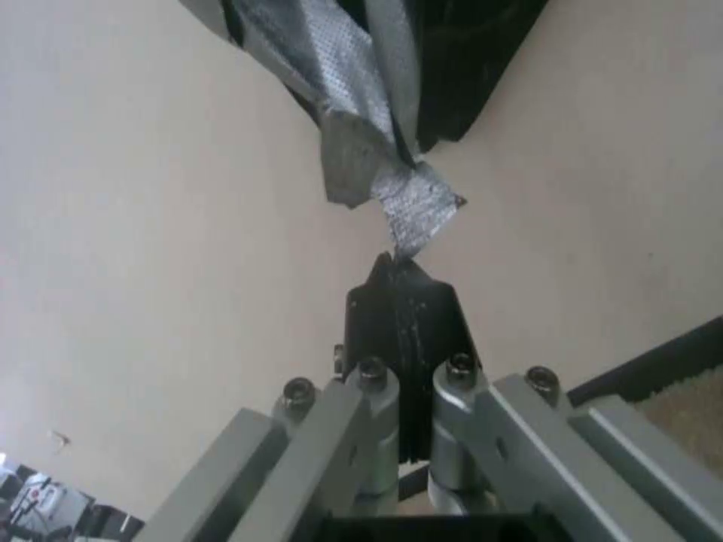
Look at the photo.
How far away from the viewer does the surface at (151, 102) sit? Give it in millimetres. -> 351
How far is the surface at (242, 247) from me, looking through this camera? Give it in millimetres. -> 439
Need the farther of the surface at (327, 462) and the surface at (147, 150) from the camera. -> surface at (147, 150)
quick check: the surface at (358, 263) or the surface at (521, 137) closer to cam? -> surface at (521, 137)
